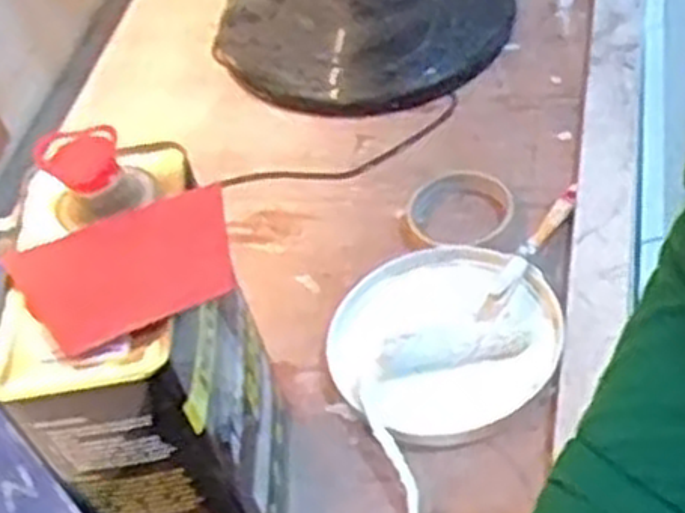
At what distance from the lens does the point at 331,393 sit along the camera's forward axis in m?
0.78

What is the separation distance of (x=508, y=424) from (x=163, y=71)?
56.9 cm

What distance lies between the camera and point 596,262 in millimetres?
791

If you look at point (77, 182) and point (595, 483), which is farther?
point (77, 182)

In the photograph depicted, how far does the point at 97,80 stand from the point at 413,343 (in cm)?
51.1

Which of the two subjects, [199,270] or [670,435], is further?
[199,270]

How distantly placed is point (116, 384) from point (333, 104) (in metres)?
0.53

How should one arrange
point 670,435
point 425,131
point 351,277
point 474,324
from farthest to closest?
point 425,131
point 351,277
point 474,324
point 670,435

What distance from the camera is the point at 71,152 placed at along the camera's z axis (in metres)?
0.57

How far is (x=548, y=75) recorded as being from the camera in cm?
97.1

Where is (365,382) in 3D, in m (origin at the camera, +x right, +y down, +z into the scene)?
(0.018, 0.093, 0.763)

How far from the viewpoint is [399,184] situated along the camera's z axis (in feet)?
2.99

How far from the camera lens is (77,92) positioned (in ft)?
3.61

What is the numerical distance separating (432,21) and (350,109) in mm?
116

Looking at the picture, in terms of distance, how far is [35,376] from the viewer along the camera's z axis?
1.677 feet

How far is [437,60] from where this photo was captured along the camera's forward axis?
0.98 meters

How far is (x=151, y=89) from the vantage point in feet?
3.55

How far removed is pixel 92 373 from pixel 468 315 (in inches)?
13.22

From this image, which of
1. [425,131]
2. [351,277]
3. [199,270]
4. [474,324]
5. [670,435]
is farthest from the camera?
[425,131]

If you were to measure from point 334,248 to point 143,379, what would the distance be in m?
0.39

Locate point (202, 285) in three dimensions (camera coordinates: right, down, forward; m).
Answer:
(-0.068, 0.015, 0.536)

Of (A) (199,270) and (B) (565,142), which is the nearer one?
(A) (199,270)

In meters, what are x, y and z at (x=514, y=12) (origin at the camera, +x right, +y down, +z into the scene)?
(0.172, -0.242, 1.030)
